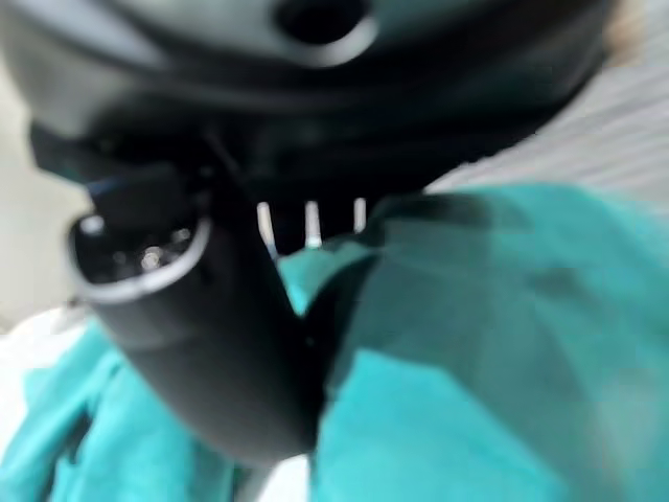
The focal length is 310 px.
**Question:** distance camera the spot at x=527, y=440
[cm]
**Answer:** ~6.8 cm

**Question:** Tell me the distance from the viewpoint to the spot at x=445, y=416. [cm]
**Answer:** ~7.0 cm

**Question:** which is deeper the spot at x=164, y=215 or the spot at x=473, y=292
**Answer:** The spot at x=473, y=292

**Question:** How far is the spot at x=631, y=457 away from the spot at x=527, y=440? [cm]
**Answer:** ~2.3 cm

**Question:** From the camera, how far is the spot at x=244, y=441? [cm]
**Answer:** ~7.1 cm

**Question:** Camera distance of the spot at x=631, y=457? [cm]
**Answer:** ~6.6 cm

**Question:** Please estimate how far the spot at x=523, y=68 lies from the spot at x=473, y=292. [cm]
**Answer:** ~5.5 cm

